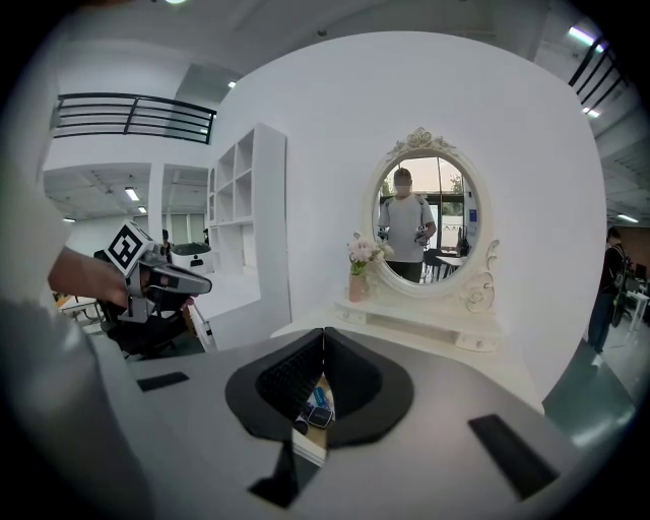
What's the distance to the spot at pixel <242, 323> from the camera position? I need it in cm.
Answer:
82.8cm
What's the distance to the spot at pixel <221, 180> from the camera position? I need it in cm.
Answer:
121.2cm
What's the distance to the spot at pixel <230, 295> from the camera position? I need it in cm.
Answer:
95.9cm
What's the distance to the spot at pixel <254, 240> from the camera position? I need it in cm.
Answer:
87.2cm
What's the distance to the spot at pixel <191, 261> from the camera position? I need it in cm.
Answer:
150.6cm
What's the distance to the spot at pixel <197, 183> from the camera position? I need it in cm.
Answer:
244.2cm
Give me the range from the camera to the spot at pixel <395, 285>. I need it in cm.
Answer:
64.8cm
